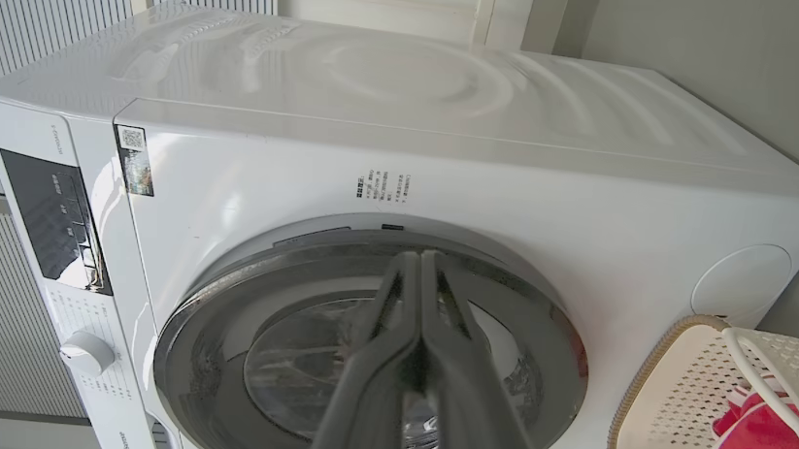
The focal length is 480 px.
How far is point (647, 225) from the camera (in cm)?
48.0
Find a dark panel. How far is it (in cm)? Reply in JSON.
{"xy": [51, 213], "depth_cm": 47.4}
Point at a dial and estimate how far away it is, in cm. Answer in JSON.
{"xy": [87, 351], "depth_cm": 56.5}
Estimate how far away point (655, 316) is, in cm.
54.8
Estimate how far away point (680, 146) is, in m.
0.544
